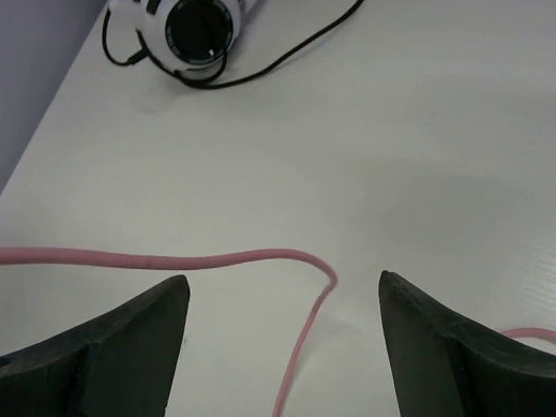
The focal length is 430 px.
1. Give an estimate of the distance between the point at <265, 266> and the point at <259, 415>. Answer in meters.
Approximately 0.108 m.
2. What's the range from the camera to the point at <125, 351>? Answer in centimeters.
Approximately 9.7 cm.
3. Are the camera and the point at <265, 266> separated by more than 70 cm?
No.
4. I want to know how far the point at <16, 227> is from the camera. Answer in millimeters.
Approximately 557 mm.
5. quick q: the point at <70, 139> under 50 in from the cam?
Yes.
